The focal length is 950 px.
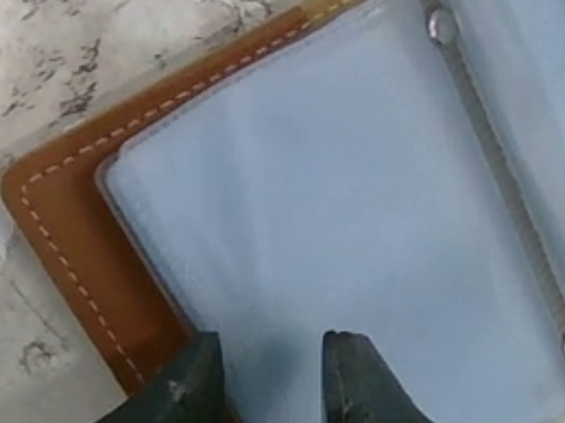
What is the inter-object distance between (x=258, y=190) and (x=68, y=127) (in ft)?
0.107

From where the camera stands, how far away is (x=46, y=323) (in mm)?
161

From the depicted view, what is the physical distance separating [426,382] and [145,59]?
0.254 ft

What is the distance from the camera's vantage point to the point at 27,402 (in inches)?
6.37

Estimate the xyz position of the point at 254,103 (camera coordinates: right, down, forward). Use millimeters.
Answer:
(-5, -17, 155)

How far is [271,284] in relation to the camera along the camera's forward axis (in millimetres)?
162

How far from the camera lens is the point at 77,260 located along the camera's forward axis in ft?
0.509

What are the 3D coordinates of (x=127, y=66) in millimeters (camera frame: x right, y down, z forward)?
(-25, -24, 158)

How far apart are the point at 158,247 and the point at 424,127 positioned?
5.1 centimetres

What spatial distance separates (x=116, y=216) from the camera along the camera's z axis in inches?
6.05

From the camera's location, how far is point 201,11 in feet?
0.525

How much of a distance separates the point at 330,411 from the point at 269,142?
0.045m

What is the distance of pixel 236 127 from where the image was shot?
15.5 centimetres

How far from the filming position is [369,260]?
167 mm

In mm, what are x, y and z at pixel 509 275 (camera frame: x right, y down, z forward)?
(43, 12, 179)

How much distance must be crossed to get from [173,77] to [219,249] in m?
0.029

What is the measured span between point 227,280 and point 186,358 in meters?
0.028

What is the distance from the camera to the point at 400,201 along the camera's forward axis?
0.168m
